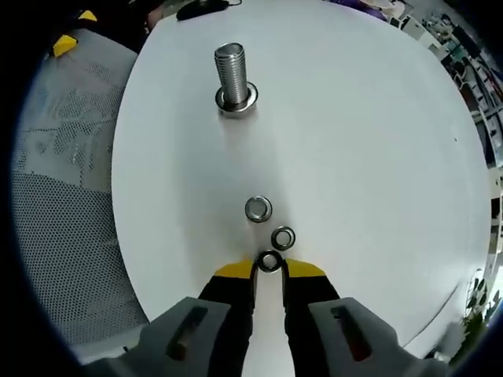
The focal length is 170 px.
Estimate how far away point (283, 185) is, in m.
0.133
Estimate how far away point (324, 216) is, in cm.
13.0
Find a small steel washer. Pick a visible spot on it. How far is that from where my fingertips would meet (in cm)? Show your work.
Where the fingertips would meet: at (274, 255), depth ≈ 12.8 cm
Small steel washer: at (281, 229), depth ≈ 12.8 cm
Forward = object depth - fingertip depth = 12.8 - 12.8 = 0.0 cm
Right of the fingertips ≈ 0.5 cm
Down from the fingertips ≈ -2.3 cm
Total distance = sqrt(forward^2 + right^2 + down^2) = sqrt(0.0^2 + 0.5^2 + (-2.3)^2) = 2.4 cm
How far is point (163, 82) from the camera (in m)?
0.149
